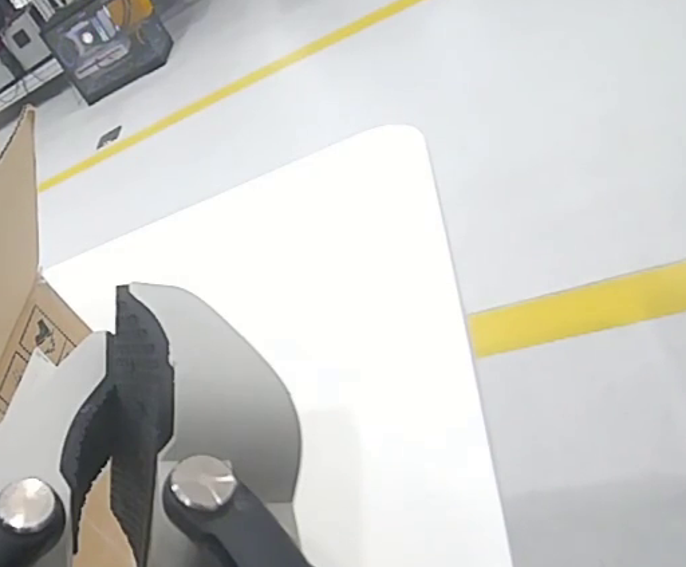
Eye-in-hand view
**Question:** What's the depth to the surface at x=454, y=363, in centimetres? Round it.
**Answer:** 41

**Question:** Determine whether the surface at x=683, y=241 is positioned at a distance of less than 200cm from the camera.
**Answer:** yep

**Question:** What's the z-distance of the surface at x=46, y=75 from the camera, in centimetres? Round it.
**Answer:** 333

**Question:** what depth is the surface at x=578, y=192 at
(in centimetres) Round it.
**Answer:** 144

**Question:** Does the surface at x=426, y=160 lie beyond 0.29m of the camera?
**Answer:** yep

